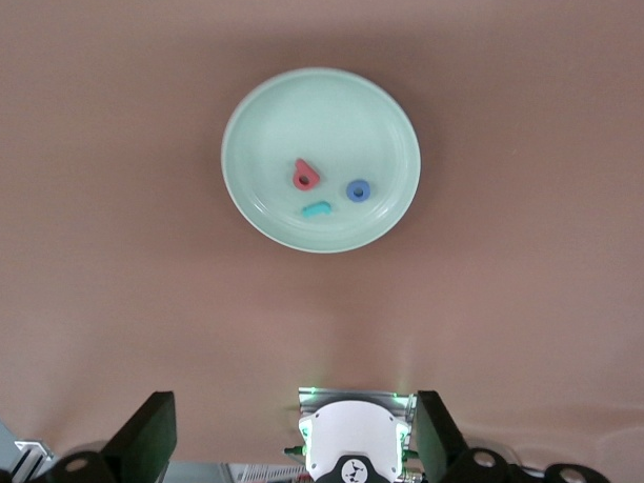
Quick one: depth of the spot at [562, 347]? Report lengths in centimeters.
roughly 57.4 cm
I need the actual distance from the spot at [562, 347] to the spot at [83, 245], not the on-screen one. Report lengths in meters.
roughly 0.665 m
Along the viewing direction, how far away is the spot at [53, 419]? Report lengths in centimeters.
roughly 76.3 cm
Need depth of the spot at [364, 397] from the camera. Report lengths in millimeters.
roughly 665 mm
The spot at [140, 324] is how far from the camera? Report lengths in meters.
roughly 0.594 m
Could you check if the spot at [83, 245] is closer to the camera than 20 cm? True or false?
false
